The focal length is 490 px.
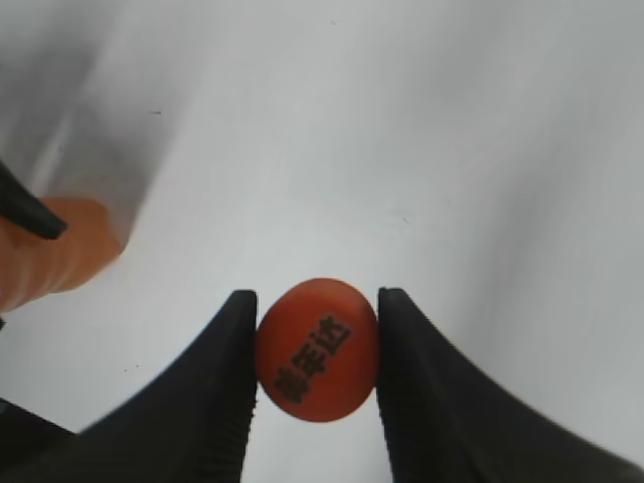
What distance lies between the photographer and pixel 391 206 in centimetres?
33.4

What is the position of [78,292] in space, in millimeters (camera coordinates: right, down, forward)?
(-177, 49, 359)

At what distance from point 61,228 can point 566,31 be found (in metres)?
0.32

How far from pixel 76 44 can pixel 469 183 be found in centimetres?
28.2

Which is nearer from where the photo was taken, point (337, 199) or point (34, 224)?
point (34, 224)

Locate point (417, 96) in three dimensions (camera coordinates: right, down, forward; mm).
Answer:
(61, -84, 324)

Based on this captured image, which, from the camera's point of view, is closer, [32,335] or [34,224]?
[34,224]

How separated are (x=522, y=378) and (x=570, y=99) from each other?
187 mm

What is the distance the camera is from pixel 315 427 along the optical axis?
1.169 feet

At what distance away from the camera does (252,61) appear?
332 mm

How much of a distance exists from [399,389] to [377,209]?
246mm

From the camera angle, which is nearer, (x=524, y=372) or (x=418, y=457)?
(x=418, y=457)

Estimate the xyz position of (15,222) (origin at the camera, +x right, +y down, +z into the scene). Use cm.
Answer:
(-14.4, 0.0, 23.2)

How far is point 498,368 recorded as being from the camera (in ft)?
1.11

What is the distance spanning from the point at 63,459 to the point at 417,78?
0.998 ft

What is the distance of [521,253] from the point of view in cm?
32.9

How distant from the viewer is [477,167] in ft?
1.07

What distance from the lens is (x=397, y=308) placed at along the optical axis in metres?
0.10

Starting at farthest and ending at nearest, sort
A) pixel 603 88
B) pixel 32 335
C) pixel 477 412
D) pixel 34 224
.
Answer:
pixel 32 335, pixel 603 88, pixel 34 224, pixel 477 412

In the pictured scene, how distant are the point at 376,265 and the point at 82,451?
28.5 centimetres

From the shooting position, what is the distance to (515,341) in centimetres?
33.6

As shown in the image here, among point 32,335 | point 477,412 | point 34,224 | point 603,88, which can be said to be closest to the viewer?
point 477,412

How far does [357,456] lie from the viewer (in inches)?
14.00
